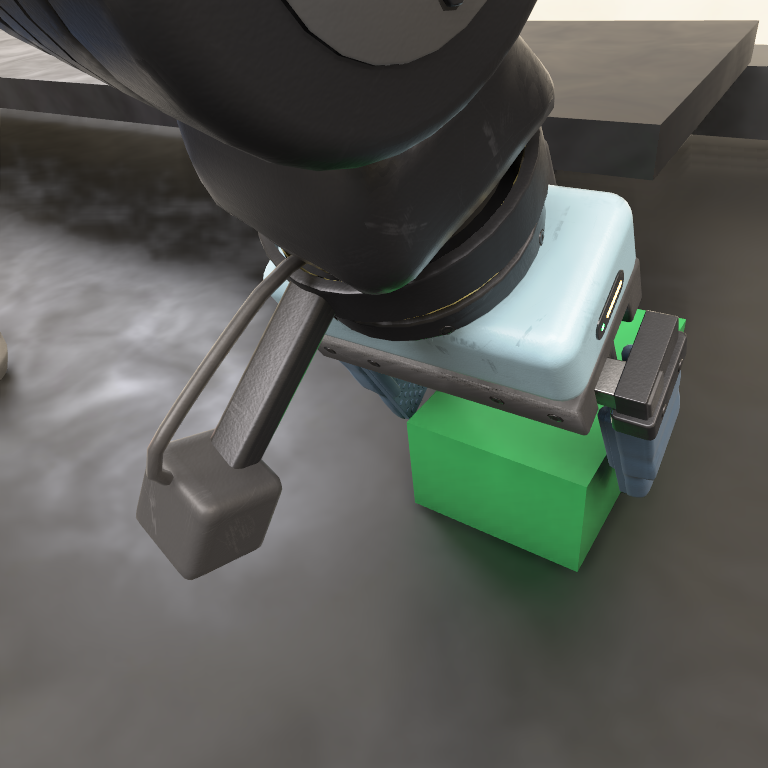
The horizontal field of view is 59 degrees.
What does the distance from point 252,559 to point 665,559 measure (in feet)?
0.583

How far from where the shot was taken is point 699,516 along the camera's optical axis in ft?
0.977

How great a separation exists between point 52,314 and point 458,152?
0.473 metres

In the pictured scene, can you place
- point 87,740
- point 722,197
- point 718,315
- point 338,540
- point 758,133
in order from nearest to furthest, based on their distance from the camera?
point 87,740
point 338,540
point 718,315
point 722,197
point 758,133

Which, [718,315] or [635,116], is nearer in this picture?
[635,116]

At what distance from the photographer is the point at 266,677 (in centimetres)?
25.7

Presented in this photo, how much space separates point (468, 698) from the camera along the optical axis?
0.797 ft

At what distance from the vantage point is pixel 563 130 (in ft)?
1.263

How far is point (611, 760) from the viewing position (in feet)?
0.727

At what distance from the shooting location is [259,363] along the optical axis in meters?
0.154

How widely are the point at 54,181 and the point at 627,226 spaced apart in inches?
30.30

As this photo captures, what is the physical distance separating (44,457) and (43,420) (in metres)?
0.037

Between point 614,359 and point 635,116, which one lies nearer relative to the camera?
point 614,359

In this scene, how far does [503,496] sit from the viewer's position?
0.282m

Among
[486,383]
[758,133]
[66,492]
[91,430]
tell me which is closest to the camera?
[486,383]

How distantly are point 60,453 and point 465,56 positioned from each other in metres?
0.350

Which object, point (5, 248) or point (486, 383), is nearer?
point (486, 383)

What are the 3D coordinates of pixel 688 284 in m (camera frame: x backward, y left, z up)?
(-0.454, -0.204, 0.067)

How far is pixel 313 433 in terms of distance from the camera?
1.212 ft

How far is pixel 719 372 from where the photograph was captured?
1.234ft

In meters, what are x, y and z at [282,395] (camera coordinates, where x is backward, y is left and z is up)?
(-0.153, 0.023, -0.003)

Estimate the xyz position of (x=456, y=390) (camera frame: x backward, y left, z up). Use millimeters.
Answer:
(-205, -22, -2)

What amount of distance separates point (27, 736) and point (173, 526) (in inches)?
6.44
